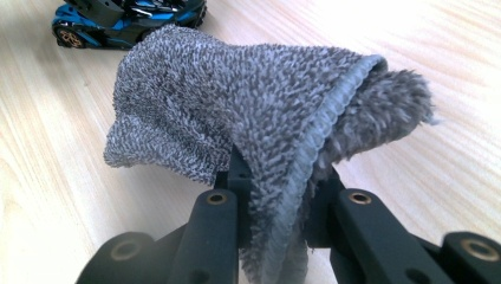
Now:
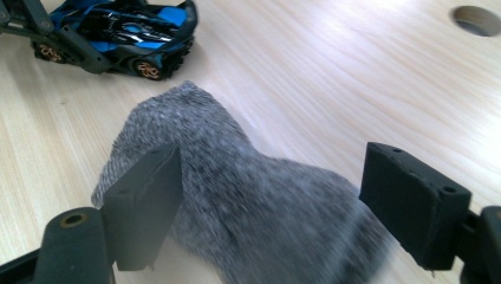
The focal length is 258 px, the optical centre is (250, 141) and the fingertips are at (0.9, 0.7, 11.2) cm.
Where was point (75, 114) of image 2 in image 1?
[98, 93]
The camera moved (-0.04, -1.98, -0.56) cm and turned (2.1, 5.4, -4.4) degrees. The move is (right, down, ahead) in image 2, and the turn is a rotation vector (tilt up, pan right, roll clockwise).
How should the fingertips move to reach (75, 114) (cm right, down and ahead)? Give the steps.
In image 1: (98, 93)
Lens distortion: small
With the camera's turn undone = (98, 93) rotated by (-2.1, -5.4, 4.4) degrees = (69, 87)
Disparity in y = 87 - 114 = -27 px
Pixels from centre = 87 - 141 = -54 px
Depth = (focal length · move down - pixels from centre · move ahead) / disparity = (258 · (-1.98) - (-54) · (-0.56)) / (-27) = (-510.84 - 30.24) / (-27) = -541.08 / (-27) = 20.0 cm
Right of the camera ≈ -13.7 cm
Down from the camera ≈ -2.2 cm
Offset = (right, down, depth) - fingertips = (-13.7, -2.2, 20.0) - (0.9, 0.7, 11.2) = (-14.6, -2.9, 8.8) cm
Would the fingertips close on that exact spot? no
